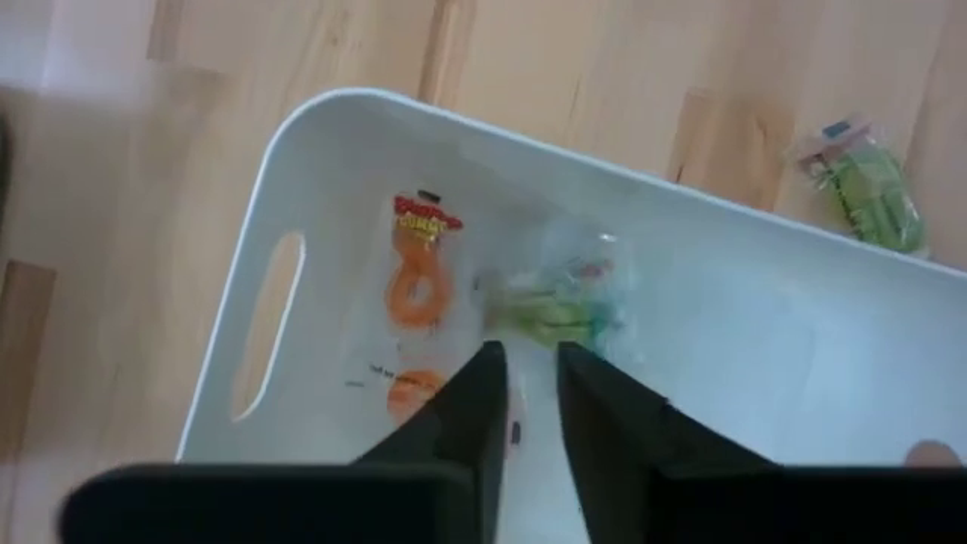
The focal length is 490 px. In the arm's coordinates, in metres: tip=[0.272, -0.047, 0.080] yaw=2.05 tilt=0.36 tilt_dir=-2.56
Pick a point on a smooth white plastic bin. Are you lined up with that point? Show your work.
Smooth white plastic bin: at (726, 302)
Going straight down, the gripper lands at: (523, 326)
Offset right in the image ≈ 0.078 m
Offset up in the image ≈ 0.009 m
Image right, in the arm's axes = (cos(yaw), sin(yaw)) = (cos(2.05), sin(2.05)) = (-0.461, 0.887)
Image up, in the arm's axes = (-sin(yaw), cos(yaw)) = (-0.887, -0.461)
Move = offset right * image right + offset up * image up = 0.078 * (-0.461, 0.887) + 0.009 * (-0.887, -0.461) = (-0.044, 0.065) m
New position = tip + move = (0.272, -0.047) + (-0.044, 0.065) = (0.228, 0.018) m
Length of the move = sqrt((-0.044)^2 + 0.065^2) = 0.078 m
Lined up (within 0.02 m)? 0.078 >= 0.02, so no
